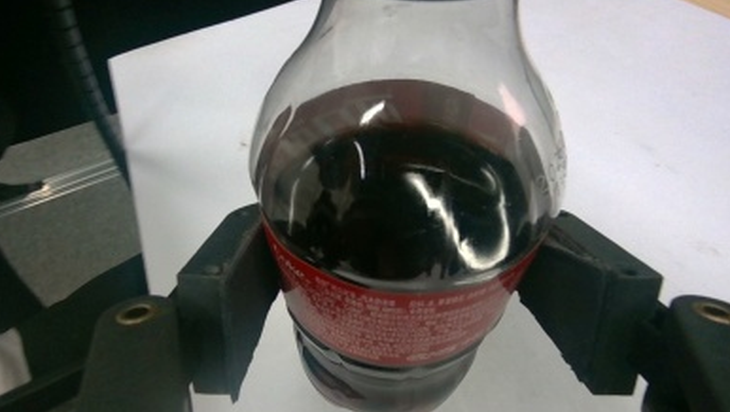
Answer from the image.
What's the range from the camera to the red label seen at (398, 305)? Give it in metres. Roughly 0.069 metres.
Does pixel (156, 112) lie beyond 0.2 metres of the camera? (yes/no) Yes.
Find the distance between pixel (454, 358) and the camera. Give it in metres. Roughly 0.088 metres.
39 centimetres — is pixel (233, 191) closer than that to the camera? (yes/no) Yes.
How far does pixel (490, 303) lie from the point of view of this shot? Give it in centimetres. Roughly 7.7 centimetres.
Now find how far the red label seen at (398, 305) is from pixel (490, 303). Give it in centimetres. Roughly 1.9 centimetres.
